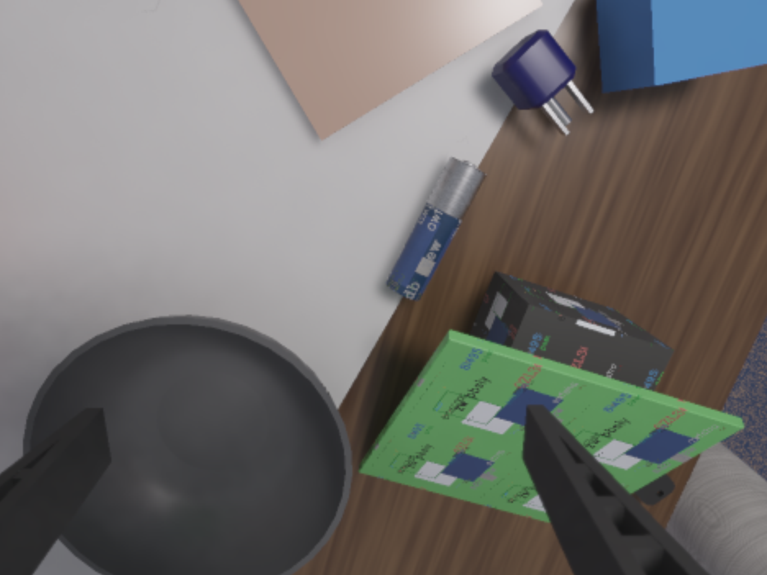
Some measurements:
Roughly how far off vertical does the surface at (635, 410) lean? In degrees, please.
58
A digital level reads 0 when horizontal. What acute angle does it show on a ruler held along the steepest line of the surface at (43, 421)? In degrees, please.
75
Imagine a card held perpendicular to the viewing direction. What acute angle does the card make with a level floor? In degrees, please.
16
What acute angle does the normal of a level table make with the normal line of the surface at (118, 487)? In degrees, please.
46
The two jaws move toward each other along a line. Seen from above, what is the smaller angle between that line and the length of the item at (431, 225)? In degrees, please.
64
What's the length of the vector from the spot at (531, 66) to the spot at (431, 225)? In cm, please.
7.5
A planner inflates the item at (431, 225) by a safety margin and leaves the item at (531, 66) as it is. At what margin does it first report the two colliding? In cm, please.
3.0
